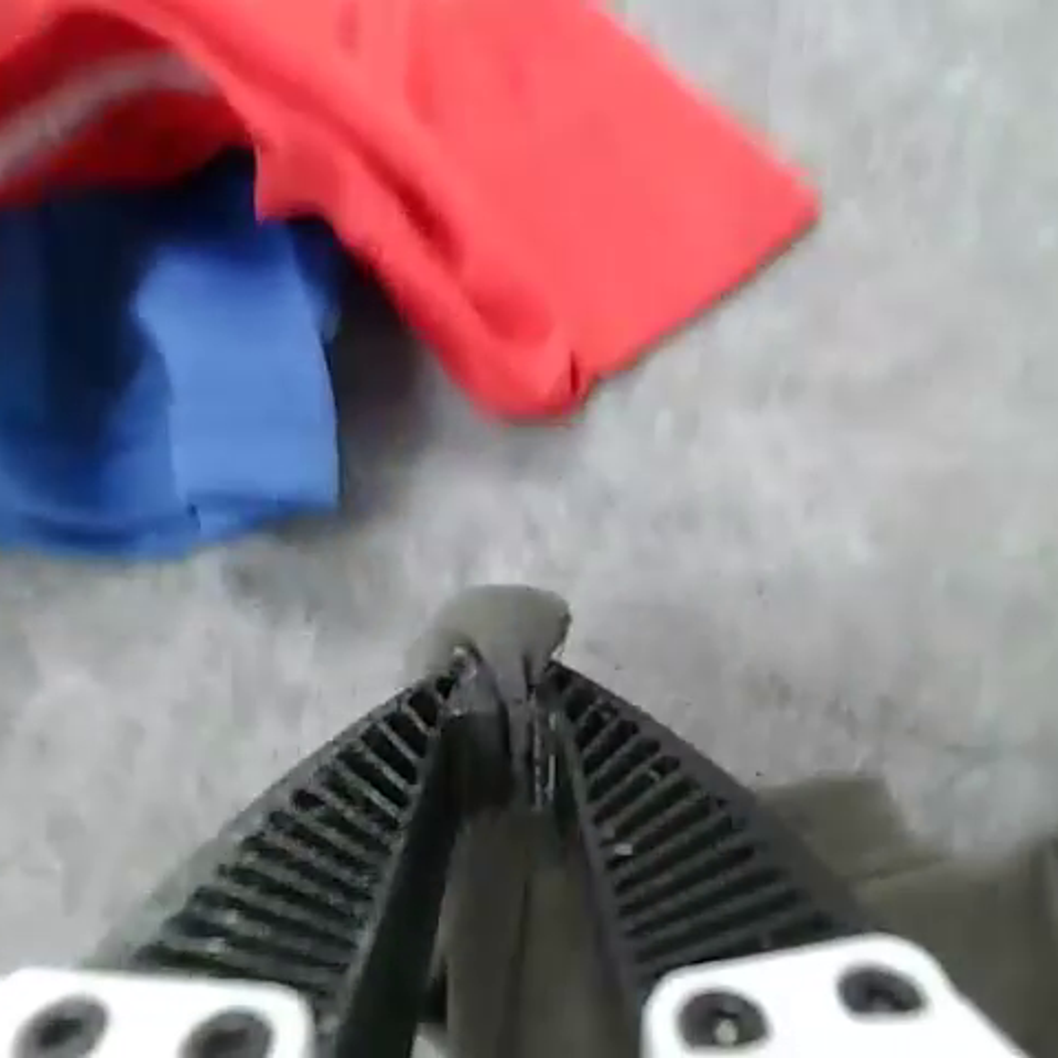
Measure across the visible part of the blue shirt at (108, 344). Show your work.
Actual size ≈ 7.6 cm
Opposite edges: (108, 190), (108, 556)
Size in pixels = 556 - 190 = 366 px
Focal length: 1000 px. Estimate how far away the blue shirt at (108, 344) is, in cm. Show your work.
Depth = focal length · actual size / size in pixels = 1000 · 7.6 / 366 = 20.8 cm
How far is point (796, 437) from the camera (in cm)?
22.2
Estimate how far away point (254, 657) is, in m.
0.190
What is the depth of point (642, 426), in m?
0.219
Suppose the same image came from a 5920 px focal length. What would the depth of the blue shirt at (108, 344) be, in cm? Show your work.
Depth = focal length · actual size / size in pixels = 5920 · 7.6 / 366 = 122.9 cm
